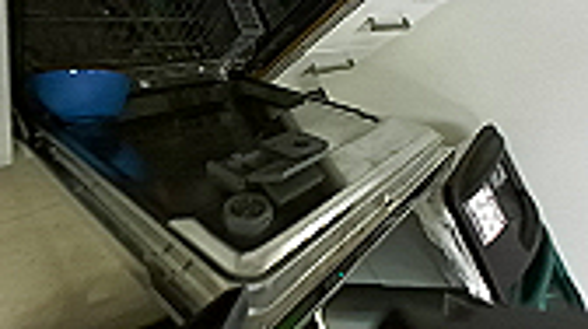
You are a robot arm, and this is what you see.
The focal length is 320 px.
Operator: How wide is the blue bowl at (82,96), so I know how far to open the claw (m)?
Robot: Side to side, the width of the blue bowl at (82,96) is about 0.090 m.
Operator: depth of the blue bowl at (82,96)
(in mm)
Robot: The z-distance from the camera to the blue bowl at (82,96) is 589 mm.
